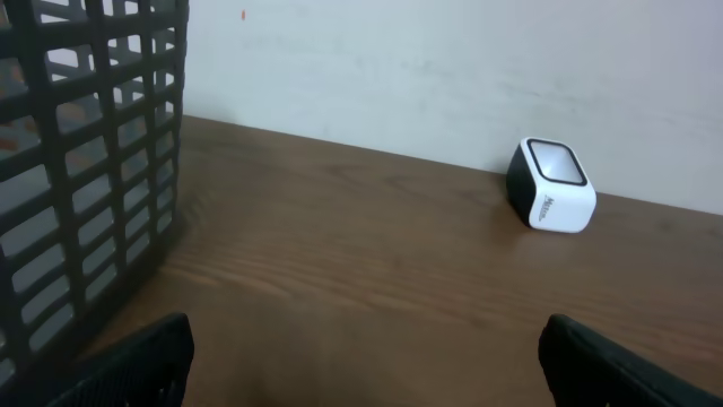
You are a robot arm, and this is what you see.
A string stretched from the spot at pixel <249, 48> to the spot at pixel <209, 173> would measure 20.3 centimeters.
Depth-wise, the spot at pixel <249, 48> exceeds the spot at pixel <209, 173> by 7.1 centimeters.
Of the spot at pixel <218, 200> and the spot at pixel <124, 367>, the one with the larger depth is the spot at pixel <218, 200>.
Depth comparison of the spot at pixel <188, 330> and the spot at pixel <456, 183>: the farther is the spot at pixel <456, 183>.
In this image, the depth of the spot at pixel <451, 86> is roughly 54.9 centimeters.
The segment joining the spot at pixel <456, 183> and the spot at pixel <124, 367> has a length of 52.8 centimeters.
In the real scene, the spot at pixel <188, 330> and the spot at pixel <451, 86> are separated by 52.9 centimeters, point to point.
